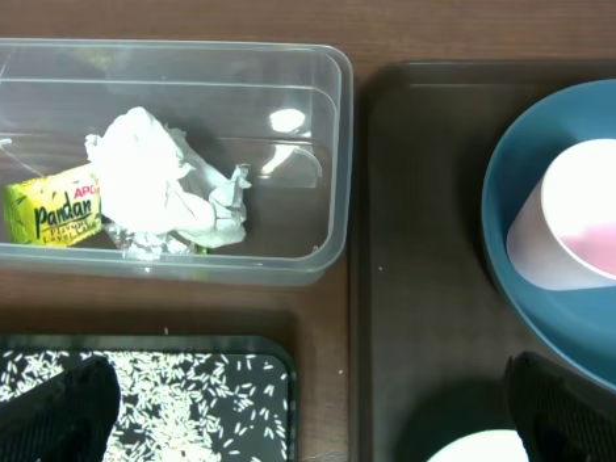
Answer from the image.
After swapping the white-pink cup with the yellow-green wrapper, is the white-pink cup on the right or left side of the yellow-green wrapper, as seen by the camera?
left

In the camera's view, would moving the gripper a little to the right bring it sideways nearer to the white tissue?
no

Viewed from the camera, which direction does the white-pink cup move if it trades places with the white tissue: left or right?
left

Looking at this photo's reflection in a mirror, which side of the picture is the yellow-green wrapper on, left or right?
right

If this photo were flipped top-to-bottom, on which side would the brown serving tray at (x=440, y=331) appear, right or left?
right

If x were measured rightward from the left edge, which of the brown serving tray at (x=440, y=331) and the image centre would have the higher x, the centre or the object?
the object

